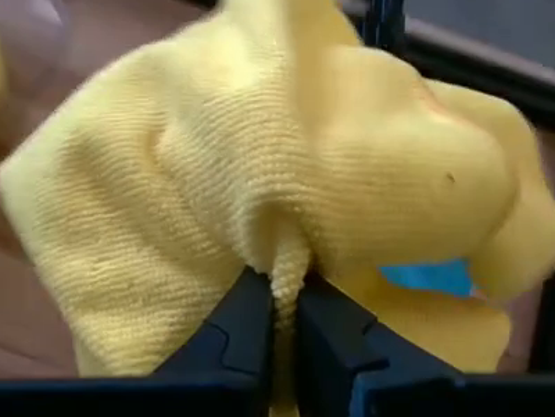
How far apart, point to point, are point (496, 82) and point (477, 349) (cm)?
Looks like 22.6 centimetres.
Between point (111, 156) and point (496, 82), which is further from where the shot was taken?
That would be point (496, 82).
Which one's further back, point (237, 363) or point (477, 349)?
It would be point (477, 349).
